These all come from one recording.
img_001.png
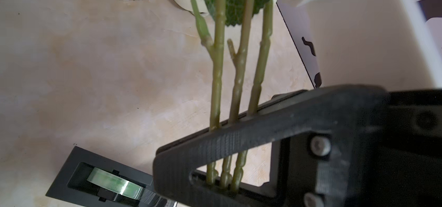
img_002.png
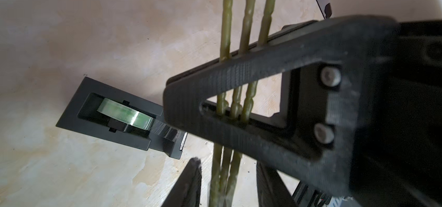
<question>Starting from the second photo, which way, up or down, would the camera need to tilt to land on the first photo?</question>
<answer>Up</answer>
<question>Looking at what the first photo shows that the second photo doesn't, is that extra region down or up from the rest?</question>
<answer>Up</answer>
